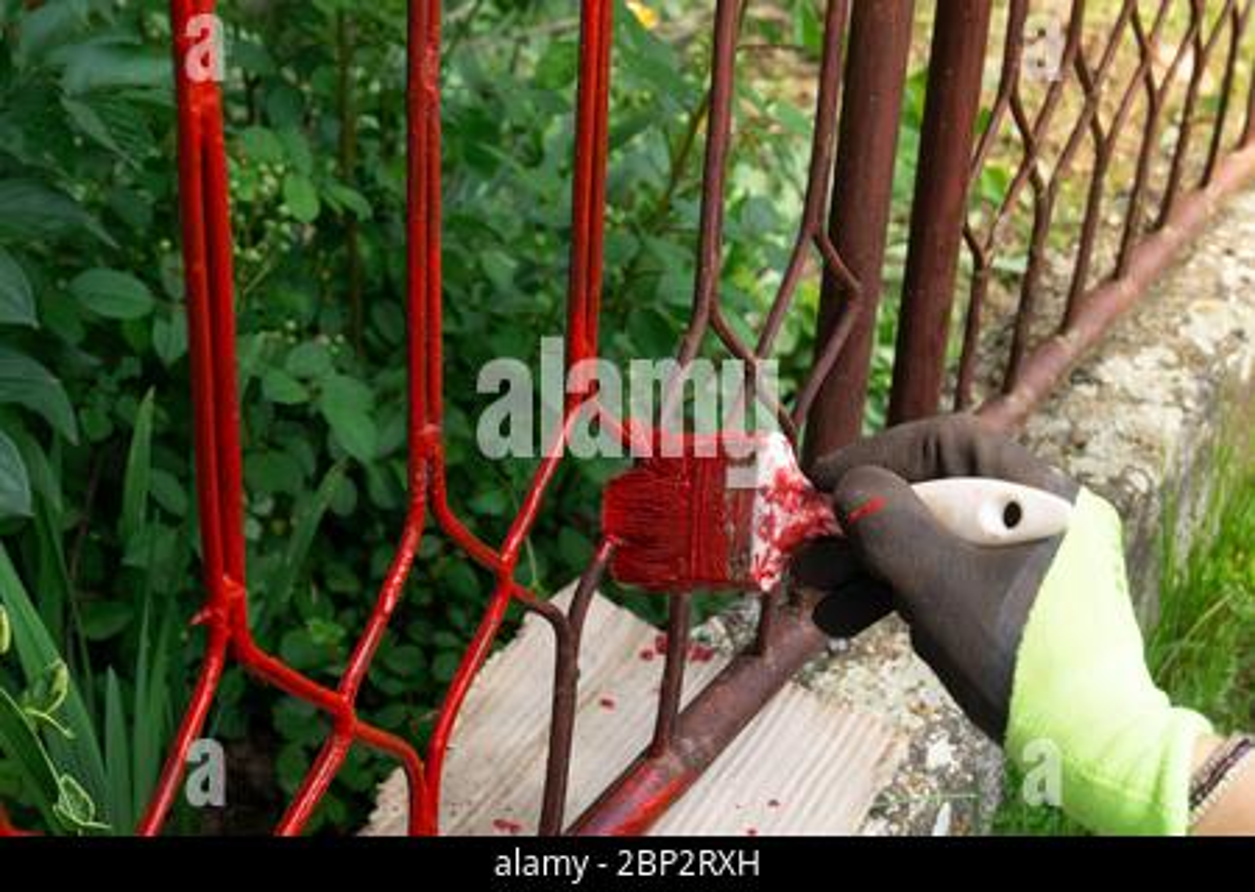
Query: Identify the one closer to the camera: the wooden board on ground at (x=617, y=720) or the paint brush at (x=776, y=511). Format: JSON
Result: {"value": "paint brush"}
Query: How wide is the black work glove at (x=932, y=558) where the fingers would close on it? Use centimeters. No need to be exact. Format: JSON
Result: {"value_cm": 12}
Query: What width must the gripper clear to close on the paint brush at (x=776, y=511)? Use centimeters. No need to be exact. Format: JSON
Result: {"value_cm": 6}
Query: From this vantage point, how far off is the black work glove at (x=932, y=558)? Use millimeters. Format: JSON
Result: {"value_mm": 1224}
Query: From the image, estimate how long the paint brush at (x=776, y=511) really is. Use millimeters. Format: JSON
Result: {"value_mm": 201}
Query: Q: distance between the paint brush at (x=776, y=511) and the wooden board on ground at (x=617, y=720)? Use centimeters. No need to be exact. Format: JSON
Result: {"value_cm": 24}
